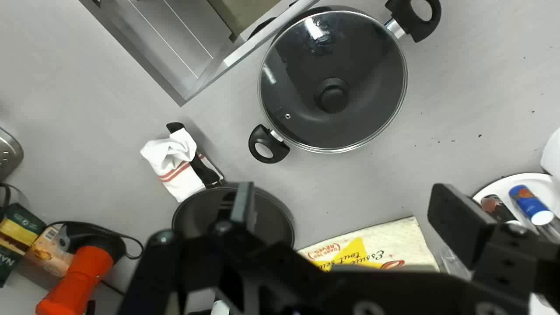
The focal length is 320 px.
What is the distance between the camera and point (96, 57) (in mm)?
650

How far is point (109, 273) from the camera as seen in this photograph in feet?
3.42

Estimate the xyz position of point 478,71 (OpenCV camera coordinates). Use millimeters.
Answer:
(378, -167, 615)

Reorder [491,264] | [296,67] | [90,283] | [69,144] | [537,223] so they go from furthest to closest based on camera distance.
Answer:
[90,283], [69,144], [537,223], [296,67], [491,264]

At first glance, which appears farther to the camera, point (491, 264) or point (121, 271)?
point (121, 271)

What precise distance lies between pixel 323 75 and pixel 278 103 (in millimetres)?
100

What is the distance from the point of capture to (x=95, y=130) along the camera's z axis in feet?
2.44

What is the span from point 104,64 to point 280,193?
479 mm

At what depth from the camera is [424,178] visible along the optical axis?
2.487 feet

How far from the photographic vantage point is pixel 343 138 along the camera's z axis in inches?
23.61

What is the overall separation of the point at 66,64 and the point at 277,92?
1.474 feet

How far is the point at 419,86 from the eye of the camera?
636 mm

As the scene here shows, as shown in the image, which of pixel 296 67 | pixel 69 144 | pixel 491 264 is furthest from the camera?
pixel 69 144

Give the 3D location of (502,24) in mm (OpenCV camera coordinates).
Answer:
(390, -237, 568)

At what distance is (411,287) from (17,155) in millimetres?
963

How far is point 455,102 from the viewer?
0.65 meters

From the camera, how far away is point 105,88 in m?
0.68

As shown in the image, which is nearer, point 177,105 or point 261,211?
point 177,105

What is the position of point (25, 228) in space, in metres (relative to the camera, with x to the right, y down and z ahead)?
(-0.704, 0.192, 0.884)

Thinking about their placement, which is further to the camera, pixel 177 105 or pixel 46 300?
pixel 46 300

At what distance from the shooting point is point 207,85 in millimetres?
672

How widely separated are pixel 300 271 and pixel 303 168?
0.68 m

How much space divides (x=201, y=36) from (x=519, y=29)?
2.898 feet
